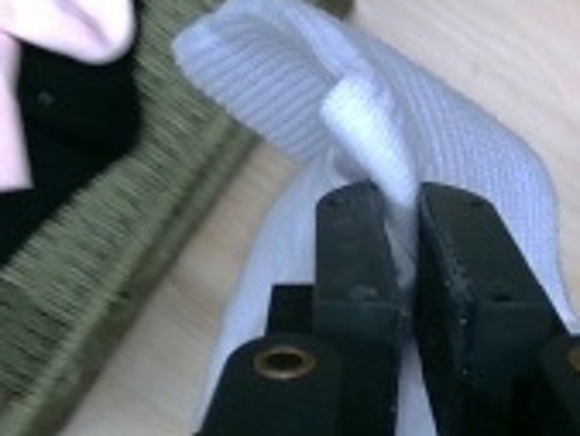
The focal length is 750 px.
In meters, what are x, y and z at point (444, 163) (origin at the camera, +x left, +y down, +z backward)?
(-0.031, -0.011, -0.147)

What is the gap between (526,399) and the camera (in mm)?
77

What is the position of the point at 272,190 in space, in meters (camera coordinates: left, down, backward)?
(0.008, -0.014, -0.364)

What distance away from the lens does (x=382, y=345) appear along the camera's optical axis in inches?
3.11

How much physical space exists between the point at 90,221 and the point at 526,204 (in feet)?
0.80

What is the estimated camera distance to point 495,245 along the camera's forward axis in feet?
0.29

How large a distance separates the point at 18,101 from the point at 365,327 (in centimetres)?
30.3

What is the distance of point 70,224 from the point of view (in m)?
0.35

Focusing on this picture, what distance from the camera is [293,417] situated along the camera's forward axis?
0.213 feet

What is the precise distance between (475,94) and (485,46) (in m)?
0.03

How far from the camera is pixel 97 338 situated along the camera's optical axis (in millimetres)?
269

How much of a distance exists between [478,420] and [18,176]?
0.30 metres

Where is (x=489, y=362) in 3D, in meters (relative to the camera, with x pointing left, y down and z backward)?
(-0.021, 0.015, -0.077)

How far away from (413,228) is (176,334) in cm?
26.4

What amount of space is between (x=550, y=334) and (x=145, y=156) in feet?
0.98

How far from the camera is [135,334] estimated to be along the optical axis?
0.36 m

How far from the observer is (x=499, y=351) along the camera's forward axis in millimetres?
76

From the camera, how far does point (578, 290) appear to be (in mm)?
366
